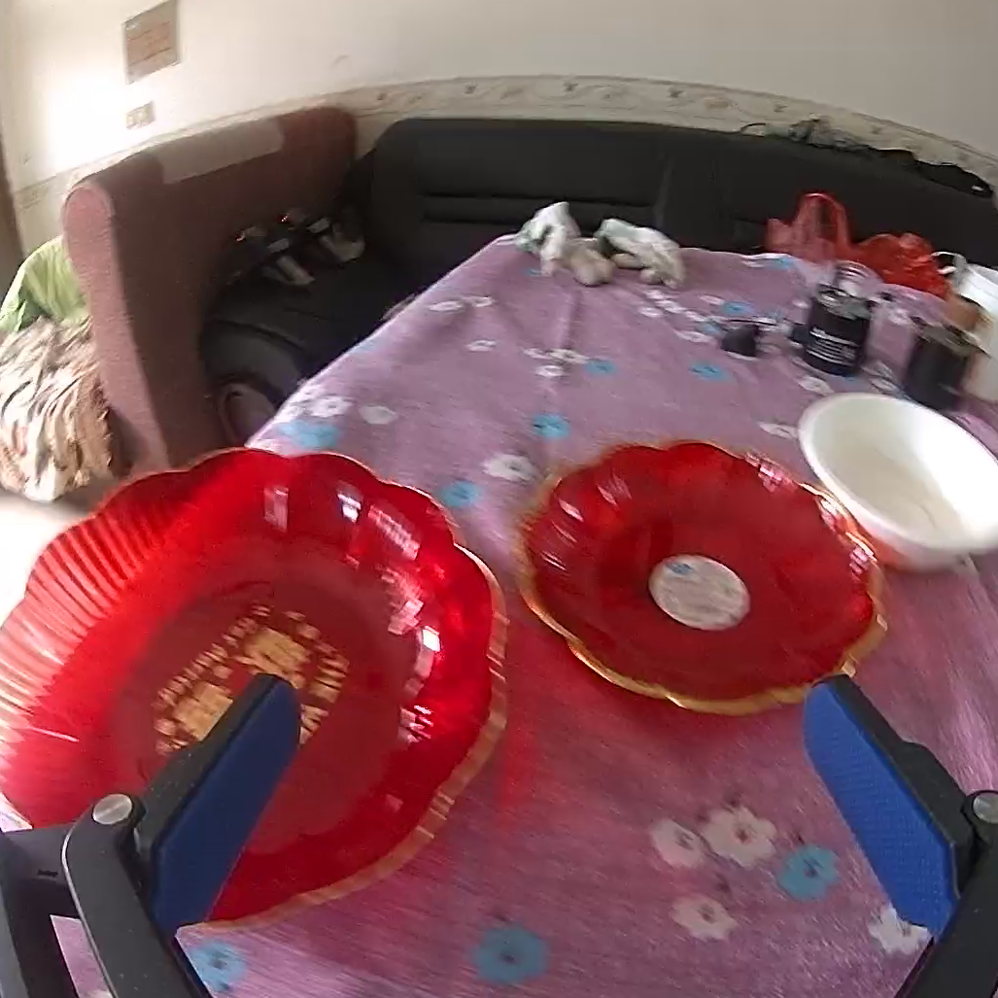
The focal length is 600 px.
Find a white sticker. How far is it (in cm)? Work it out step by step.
Location: (701, 578)
Opposite edges: (653, 569), (744, 615)
Span in the image = sqrt((744 - 653)^2 + (615 - 569)^2) = 102 px
Physical span: about 4.8 cm
Distance = focal length * physical span / span in the image = 600 * 4.8 / 102 = 28.2 cm
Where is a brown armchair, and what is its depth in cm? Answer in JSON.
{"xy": [205, 258], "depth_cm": 109.1}
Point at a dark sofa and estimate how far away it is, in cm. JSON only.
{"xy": [652, 180], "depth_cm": 133.9}
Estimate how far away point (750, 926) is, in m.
0.151
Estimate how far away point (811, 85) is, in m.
1.264
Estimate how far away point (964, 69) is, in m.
1.072
